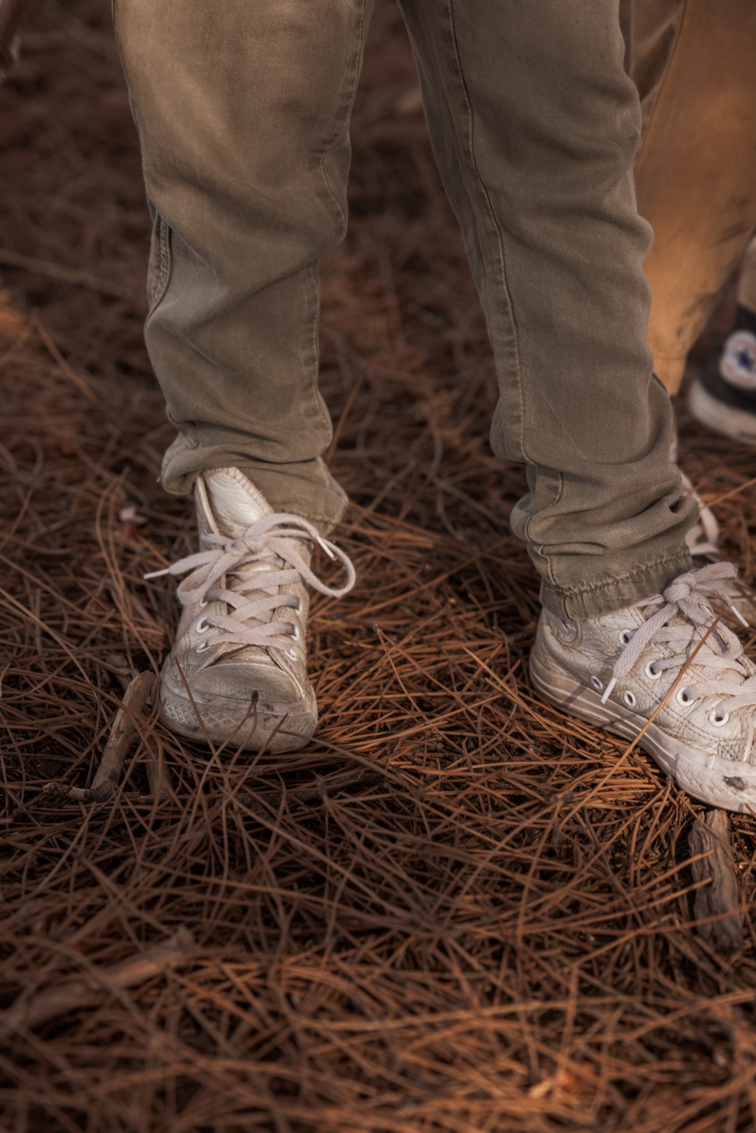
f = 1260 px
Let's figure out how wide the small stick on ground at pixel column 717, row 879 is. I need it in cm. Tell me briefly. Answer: 2.1 cm, roughly.
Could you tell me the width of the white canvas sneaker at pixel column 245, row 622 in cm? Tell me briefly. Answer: 9.5 cm, roughly.
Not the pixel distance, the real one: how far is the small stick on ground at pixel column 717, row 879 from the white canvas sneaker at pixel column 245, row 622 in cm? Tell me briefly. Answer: Approximately 29.1 cm.
